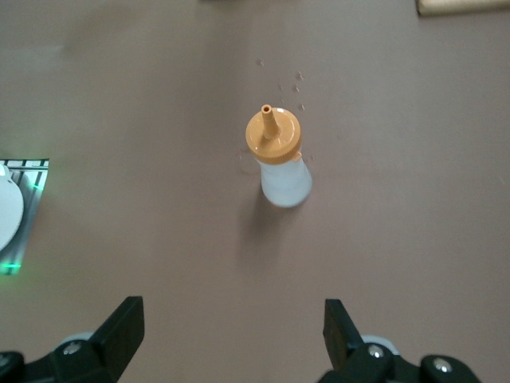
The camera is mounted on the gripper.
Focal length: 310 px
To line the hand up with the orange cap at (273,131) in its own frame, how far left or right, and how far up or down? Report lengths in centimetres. Right: 2.7 cm; up: 10.1 cm.
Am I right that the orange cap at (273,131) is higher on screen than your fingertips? Yes.
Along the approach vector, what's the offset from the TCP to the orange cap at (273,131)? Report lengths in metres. 0.132 m.
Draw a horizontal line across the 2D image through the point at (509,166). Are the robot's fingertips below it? Yes.
